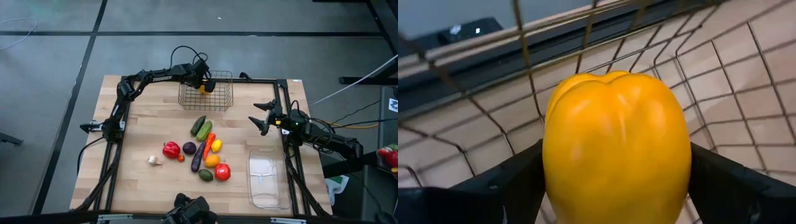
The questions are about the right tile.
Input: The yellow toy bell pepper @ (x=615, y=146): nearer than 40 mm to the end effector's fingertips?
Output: yes
